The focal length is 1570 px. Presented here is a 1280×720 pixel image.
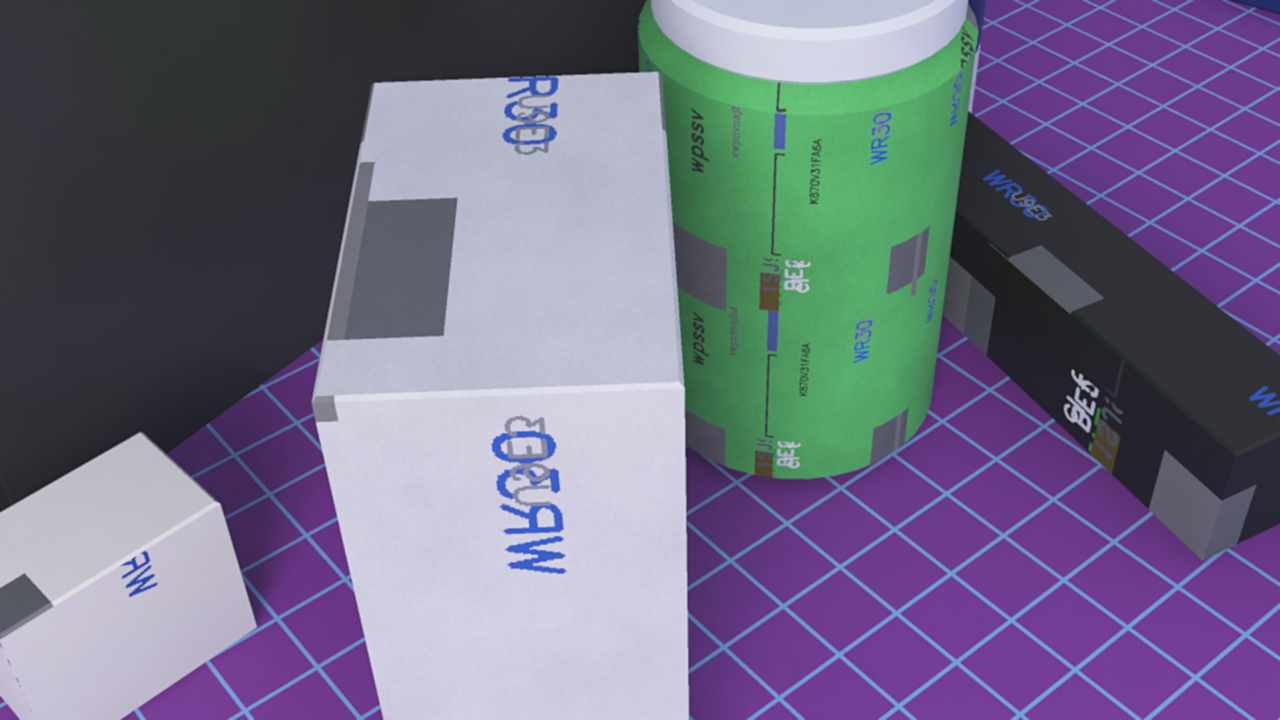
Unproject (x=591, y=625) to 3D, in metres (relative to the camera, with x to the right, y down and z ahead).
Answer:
(-0.009, 0.052, 0.307)

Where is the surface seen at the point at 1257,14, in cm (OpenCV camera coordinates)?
(25.7, -14.4, 65.6)

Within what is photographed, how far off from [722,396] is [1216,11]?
0.34 m

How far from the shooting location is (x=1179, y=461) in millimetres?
429

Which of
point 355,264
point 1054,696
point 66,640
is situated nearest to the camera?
point 355,264

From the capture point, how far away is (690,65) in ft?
1.26

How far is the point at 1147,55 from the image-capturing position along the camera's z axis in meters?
0.64

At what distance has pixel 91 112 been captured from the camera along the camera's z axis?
40.6 cm

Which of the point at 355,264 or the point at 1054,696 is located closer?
the point at 355,264

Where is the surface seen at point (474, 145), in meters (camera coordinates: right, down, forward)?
(-0.034, -0.044, 0.321)

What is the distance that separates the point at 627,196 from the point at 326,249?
21.7 centimetres

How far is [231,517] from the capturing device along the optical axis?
1.502ft

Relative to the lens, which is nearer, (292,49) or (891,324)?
(891,324)

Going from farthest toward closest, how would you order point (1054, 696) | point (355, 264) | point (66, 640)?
point (1054, 696)
point (66, 640)
point (355, 264)

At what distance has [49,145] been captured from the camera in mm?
400

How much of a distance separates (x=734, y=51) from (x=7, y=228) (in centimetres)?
18.9

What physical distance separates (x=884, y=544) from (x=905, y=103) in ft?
0.43

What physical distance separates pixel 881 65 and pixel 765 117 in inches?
1.17

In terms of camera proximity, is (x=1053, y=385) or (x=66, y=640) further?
(x=1053, y=385)

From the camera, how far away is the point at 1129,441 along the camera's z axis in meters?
0.45

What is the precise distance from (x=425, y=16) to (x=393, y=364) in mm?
249

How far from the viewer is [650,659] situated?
314 millimetres

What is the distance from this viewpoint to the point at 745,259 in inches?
15.99
